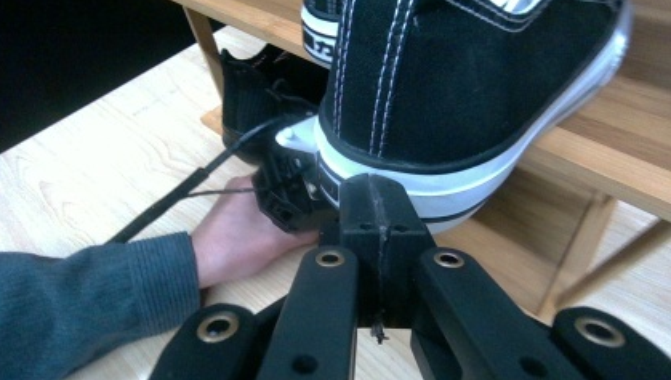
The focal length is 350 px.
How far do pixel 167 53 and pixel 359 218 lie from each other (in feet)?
2.289

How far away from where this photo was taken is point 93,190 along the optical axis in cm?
41.5

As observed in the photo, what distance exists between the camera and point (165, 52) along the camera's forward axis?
649 mm

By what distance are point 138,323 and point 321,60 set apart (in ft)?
0.777

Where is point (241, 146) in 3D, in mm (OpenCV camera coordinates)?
(-74, -34, 275)

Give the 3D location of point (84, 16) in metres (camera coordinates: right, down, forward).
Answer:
(-0.441, -0.304, 0.603)

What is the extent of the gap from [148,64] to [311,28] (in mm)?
566

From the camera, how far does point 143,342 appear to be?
306 mm

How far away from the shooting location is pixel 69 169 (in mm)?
439

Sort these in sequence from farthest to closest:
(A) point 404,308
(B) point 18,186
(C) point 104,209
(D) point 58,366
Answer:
(B) point 18,186, (C) point 104,209, (D) point 58,366, (A) point 404,308

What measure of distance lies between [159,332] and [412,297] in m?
0.284

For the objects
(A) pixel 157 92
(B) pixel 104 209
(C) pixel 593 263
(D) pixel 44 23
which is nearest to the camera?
(C) pixel 593 263

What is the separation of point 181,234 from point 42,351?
11.6 centimetres

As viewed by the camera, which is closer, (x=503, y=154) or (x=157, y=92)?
(x=503, y=154)

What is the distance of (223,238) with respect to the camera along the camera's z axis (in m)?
0.288

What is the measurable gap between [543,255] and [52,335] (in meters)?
0.406

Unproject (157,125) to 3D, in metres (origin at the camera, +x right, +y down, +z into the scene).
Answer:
(-0.246, -0.089, 0.479)

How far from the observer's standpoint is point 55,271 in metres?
0.241

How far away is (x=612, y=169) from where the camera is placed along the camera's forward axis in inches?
6.21

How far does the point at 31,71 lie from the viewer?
0.601m

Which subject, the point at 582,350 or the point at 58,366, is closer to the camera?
the point at 582,350

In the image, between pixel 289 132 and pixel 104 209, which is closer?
pixel 289 132

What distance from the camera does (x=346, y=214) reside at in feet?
0.291
